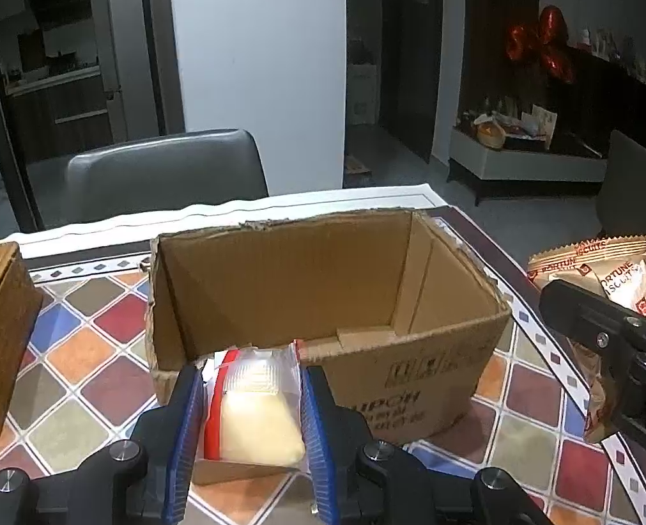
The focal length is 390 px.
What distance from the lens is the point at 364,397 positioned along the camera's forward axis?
23.9 cm

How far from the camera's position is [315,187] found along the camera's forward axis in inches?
61.42

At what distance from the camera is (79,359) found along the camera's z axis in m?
0.363

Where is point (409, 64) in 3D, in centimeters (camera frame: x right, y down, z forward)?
(77.2, -160.5, 290.3)

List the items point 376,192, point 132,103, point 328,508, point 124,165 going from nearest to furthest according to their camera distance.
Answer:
point 328,508
point 124,165
point 376,192
point 132,103

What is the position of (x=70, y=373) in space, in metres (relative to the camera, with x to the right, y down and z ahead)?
(-0.265, 0.119, 0.344)

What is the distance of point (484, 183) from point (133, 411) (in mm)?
2456

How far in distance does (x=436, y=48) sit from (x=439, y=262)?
8.964ft

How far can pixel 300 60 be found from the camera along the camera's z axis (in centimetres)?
125.2

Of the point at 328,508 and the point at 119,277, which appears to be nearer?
the point at 328,508

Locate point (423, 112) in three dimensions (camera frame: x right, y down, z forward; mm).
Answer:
(817, -1147, 2843)

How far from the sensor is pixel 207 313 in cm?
34.7

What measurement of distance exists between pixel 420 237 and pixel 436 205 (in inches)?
14.98

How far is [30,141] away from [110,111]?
6.804ft

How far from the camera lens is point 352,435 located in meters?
0.083

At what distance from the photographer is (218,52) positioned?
1.150m

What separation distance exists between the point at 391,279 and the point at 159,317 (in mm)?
232

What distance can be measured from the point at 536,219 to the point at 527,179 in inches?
10.61

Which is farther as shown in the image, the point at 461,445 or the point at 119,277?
the point at 119,277

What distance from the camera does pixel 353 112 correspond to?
11.404ft

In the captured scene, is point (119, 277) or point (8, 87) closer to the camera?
point (119, 277)

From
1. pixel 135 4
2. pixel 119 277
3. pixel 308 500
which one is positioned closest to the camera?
pixel 308 500

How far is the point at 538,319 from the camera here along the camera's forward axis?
462 mm
